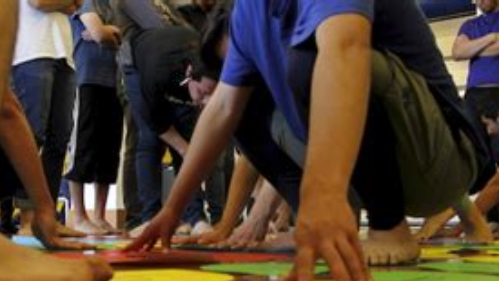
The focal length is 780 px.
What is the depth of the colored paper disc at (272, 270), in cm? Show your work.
Edge pixels: (202, 269), (328, 269)
Actual size ~ 18.4 cm
Size in the image = 328 - 202 = 126 px
Distance from the camera = focal length * actual size / size in the image = 780 * 18.4 / 126 = 113.9 cm
